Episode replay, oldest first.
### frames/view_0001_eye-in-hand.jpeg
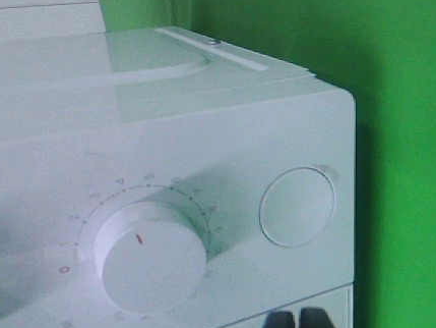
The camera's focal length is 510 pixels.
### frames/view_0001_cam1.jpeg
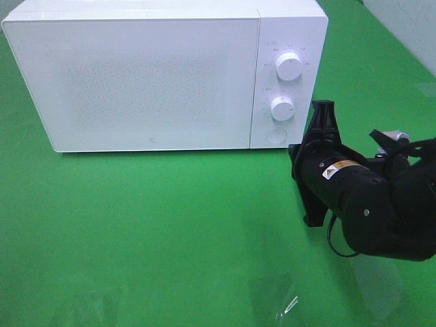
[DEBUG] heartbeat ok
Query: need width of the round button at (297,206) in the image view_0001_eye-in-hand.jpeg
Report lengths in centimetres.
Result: Around 3.6 cm.
